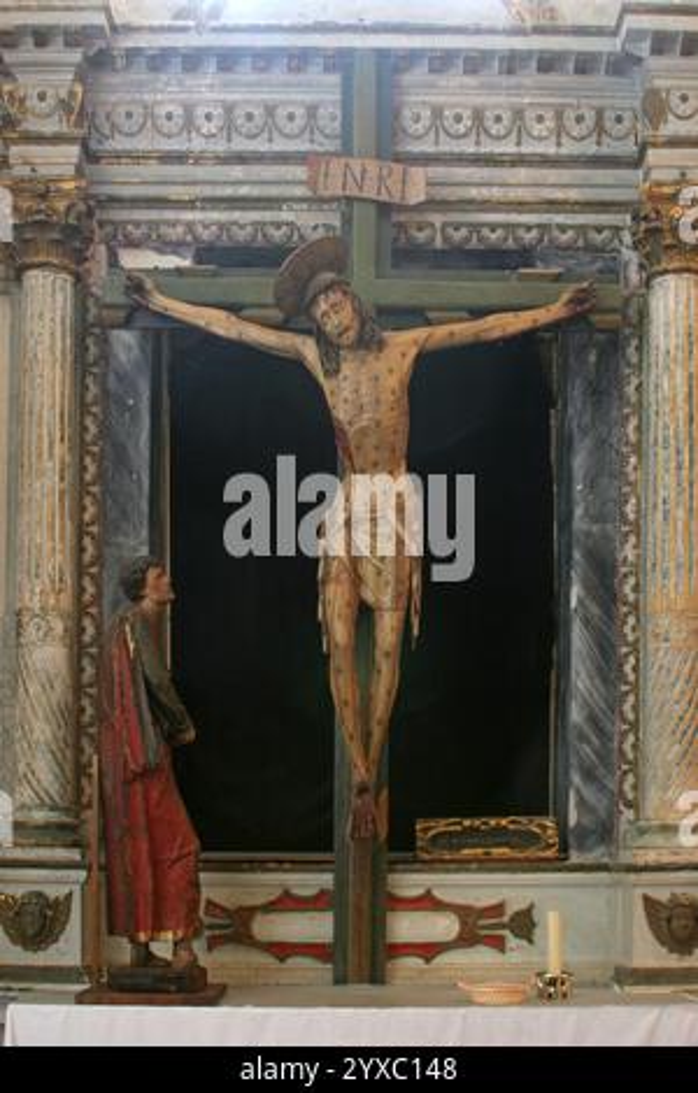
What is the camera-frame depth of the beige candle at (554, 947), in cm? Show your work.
Edges: (554, 910), (554, 976)
True size across the view ~ 23.3 cm
Size in pixels = 976 - 910 = 66 px
Focal length ~ 2380 px
Distance from the camera = focal length * true size / size in pixels = 2380 * 23.3 / 66 = 840.2 cm
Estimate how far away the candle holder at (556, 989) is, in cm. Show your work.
Edges: (535, 987), (572, 987)
True size across the view ~ 13.2 cm
Size in pixels = 572 - 535 = 37 px
Distance from the camera = focal length * true size / size in pixels = 2380 * 13.2 / 37 = 849.1 cm
